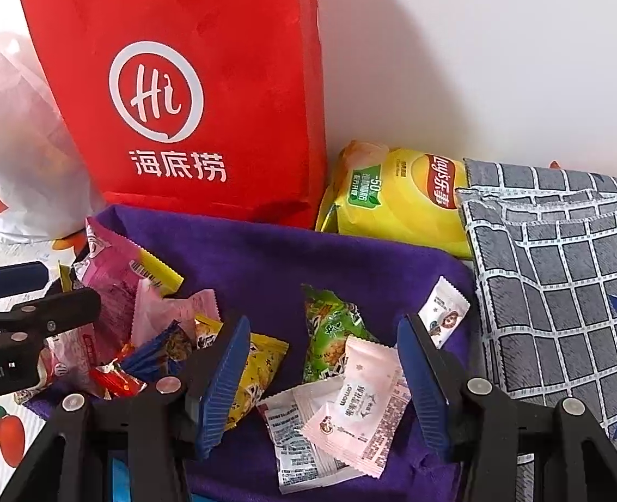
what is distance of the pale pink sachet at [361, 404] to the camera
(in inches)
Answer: 6.9 inches.
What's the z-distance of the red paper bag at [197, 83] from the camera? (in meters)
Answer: 0.191 meters.
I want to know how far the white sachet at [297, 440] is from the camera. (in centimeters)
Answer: 18.7 centimeters.
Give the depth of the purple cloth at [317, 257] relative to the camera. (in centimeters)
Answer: 27.7 centimeters.
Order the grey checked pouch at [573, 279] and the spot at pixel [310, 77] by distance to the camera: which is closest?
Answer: The spot at pixel [310, 77].
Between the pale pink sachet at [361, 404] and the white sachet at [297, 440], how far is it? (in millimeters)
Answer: 51 millimeters.
